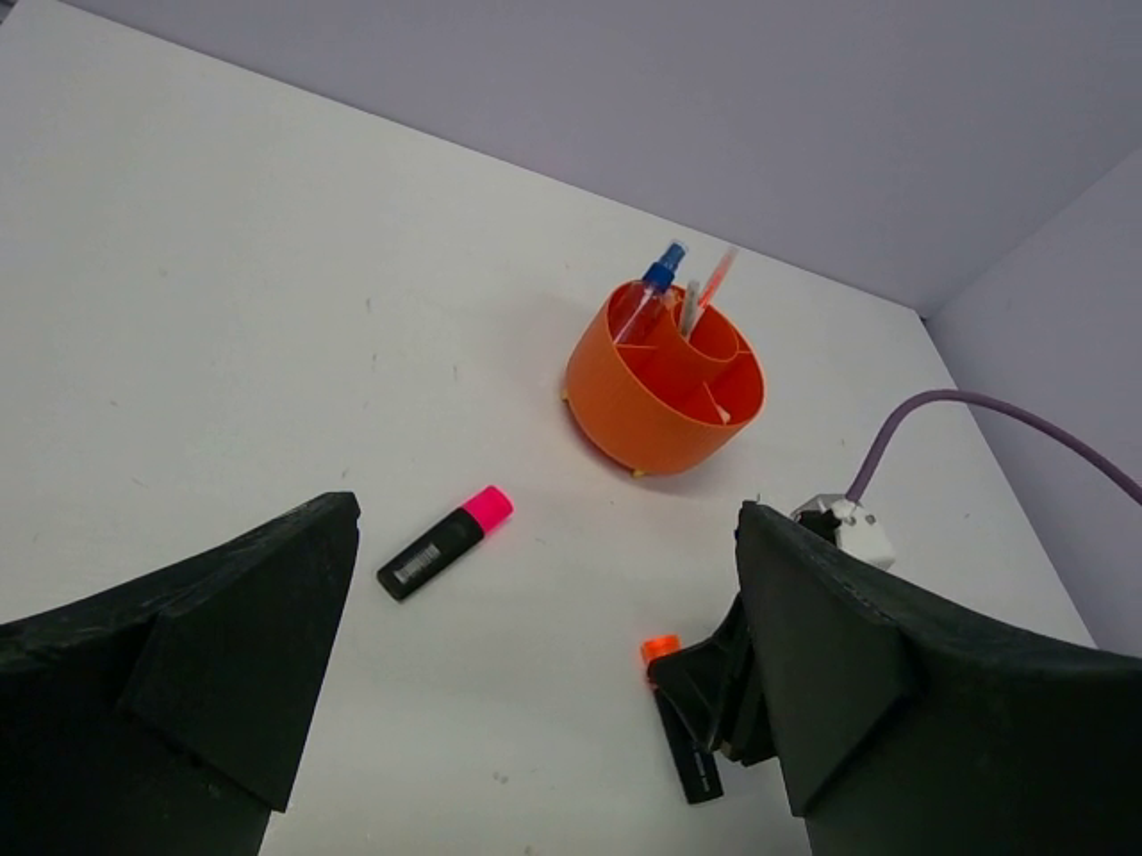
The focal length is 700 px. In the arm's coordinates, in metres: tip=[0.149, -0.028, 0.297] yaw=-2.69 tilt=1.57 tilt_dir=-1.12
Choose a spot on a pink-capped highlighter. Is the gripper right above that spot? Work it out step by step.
Pink-capped highlighter: at (461, 530)
Going straight down, the gripper lands at: (298, 792)
Error right in the image ≈ 0.061 m
Error up in the image ≈ 0.160 m
Image right, in the arm's axes = (cos(yaw), sin(yaw)) = (cos(-2.69), sin(-2.69)) = (-0.900, -0.436)
Image up, in the arm's axes = (-sin(yaw), cos(yaw)) = (0.436, -0.900)
Move = error right · image right + error up · image up = 0.061 · (-0.900, -0.436) + 0.160 · (0.436, -0.900) = (0.015, -0.171) m
New position = tip + move = (0.149, -0.028) + (0.015, -0.171) = (0.164, -0.199) m
Length of the move = √(0.015² + (-0.171)²) = 0.172 m
Lined up (within 0.02 m)? 0.172 ≥ 0.02, so no
